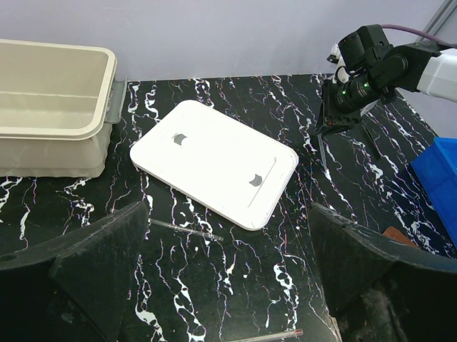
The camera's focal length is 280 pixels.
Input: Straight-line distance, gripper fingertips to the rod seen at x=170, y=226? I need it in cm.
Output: ~34.9 cm
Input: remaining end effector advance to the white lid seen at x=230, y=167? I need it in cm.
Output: ~29.2 cm
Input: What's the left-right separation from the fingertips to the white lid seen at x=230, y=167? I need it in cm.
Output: right by 0.3 cm
